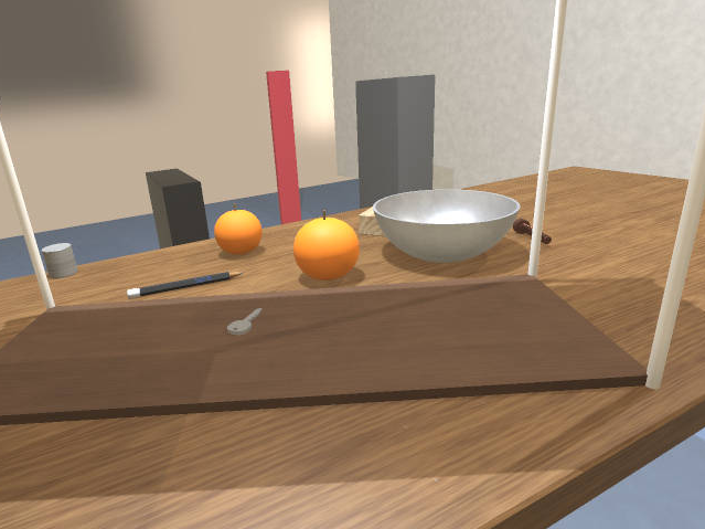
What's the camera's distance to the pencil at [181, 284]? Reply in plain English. The camera is 19.3 inches from the pencil at [181, 284].
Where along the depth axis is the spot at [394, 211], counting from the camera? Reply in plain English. Its depth is about 23.8 inches.
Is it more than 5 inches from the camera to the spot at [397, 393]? Yes
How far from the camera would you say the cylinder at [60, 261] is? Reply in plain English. I'd estimate 20.9 inches.
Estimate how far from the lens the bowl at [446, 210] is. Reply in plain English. Around 24.5 inches.
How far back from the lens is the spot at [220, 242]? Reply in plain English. I'd say 22.4 inches.
